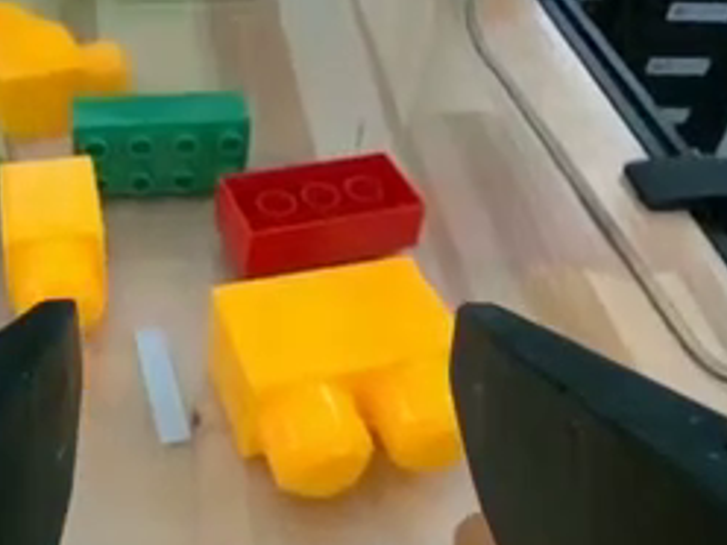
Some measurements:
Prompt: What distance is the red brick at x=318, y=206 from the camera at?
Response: ~0.321 m

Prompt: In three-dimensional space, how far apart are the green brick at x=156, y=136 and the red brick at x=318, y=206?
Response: ~0.062 m

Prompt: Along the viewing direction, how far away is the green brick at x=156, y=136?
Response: ~0.325 m

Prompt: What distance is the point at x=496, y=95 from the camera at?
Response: ~0.445 m

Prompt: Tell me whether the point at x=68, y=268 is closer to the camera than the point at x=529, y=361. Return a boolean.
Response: false

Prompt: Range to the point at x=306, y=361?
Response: ~0.259 m

